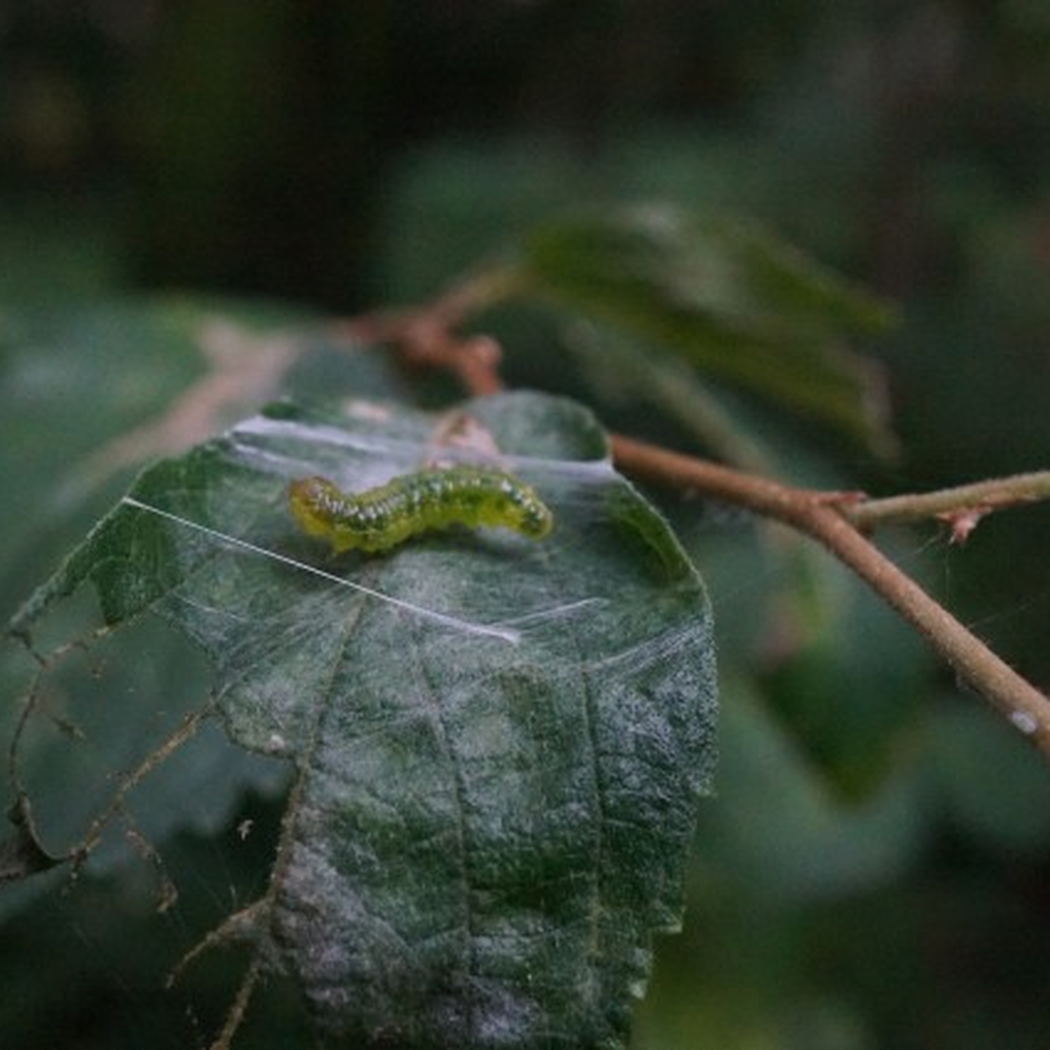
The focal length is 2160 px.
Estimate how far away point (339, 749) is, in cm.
10.8
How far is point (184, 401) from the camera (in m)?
0.17
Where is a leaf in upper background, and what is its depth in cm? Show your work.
Position in the image: (720, 305)
Edge pixels: (537, 231), (878, 379)
Span in pixels = √((878 − 537)² + (379 − 231)²) = 372 px
Real span ≈ 3.2 cm
Distance from the camera = focal length × real span / span in pixels = 2160 × 3.2 / 372 = 18.6 cm
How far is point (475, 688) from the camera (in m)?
0.11
